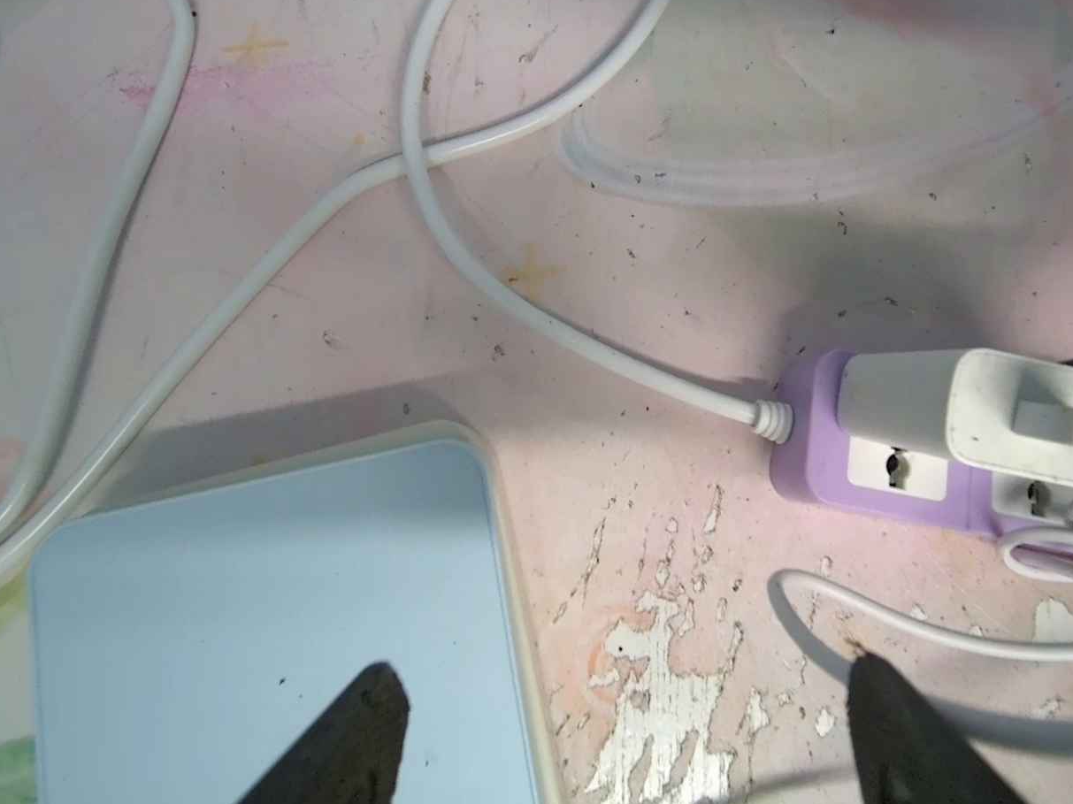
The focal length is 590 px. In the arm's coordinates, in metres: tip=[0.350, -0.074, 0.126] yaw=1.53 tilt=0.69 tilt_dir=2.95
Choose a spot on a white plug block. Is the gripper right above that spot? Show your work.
White plug block: at (964, 423)
Going straight down, the gripper lands at: (583, 558)
Error right in the picture ≈ 0.081 m
Error up in the picture ≈ 0.037 m
Picture right, in the arm's axes = (cos(yaw), sin(yaw)) = (cos(1.53), sin(1.53)) = (0.041, 0.999)
Picture up, in the arm's axes = (-sin(yaw), cos(yaw)) = (-0.999, 0.041)
Move = error right × picture right + error up × picture up = 0.081 × (0.041, 0.999) + 0.037 × (-0.999, 0.041) = (-0.034, 0.082) m
Target = tip + move = (0.350, -0.074) + (-0.034, 0.082) = (0.316, 0.008) m
Length of the move = √((-0.034)² + 0.082²) = 0.089 m
Lined up (within 0.02 m)? 0.089 ≥ 0.02, so no
